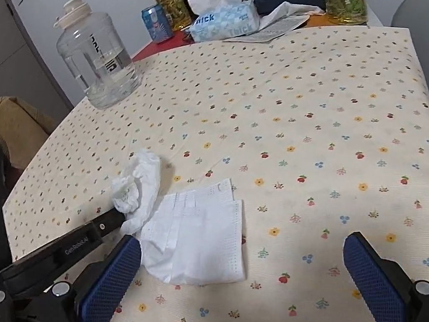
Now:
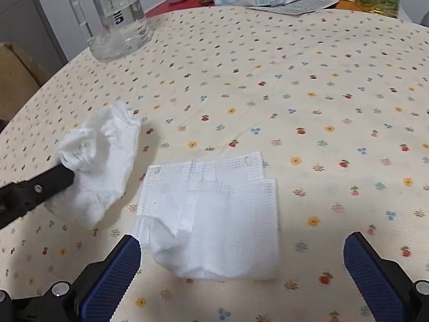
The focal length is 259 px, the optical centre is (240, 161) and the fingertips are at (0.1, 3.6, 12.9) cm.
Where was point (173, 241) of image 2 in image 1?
[162, 256]
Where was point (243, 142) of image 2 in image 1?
[216, 172]
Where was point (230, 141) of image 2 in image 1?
[206, 172]
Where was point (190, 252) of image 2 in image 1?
[174, 263]
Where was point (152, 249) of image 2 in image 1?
[146, 263]
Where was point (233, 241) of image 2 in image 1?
[207, 253]
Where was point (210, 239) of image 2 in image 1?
[189, 253]
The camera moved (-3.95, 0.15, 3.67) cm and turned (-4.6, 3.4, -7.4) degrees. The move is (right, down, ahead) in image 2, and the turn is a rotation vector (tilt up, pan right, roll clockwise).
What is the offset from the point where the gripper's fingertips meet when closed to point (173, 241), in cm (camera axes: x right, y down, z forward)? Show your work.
Match in image 1: (162, 256)
Lens distortion: too large to triangulate
Depth ~ 15.0 cm
Right of the camera ~ -4.1 cm
Down from the camera ~ 4.9 cm
Offset = (right, down, depth) - fingertips = (-4.1, 4.9, 15.0) - (0.1, 3.6, 12.9) = (-4.2, 1.3, 2.1) cm
Between the fingers? no
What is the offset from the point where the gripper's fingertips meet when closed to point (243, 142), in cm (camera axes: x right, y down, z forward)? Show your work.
Match in image 1: (216, 172)
Lens distortion: small
Without the rotation = (216, 172) rotated by (4.6, -3.4, 7.4) degrees = (201, 147)
Parallax in x = 201 - 243 = -42 px
Pixels from centre = 201 - 240 = -39 px
Depth = (focal length * move right - pixels from centre * move ahead) / parallax = (259 * (-3.95) - (-39) * 3.67) / (-42) = (-1023.05 - (-143.13)) / (-42) = -879.92 / (-42) = 21.0 cm
Right of the camera = (x - centre x) * depth / focal length = (243 - 240) * 21.0 / 259 = 0.2 cm
Down from the camera = (y - centre y) * depth / focal length = (142 - 161) * 21.0 / 259 = -1.5 cm
Offset = (right, down, depth) - fingertips = (0.2, -1.5, 21.0) - (0.1, 3.6, 12.9) = (0.1, -5.1, 8.1) cm
Between the fingers? no
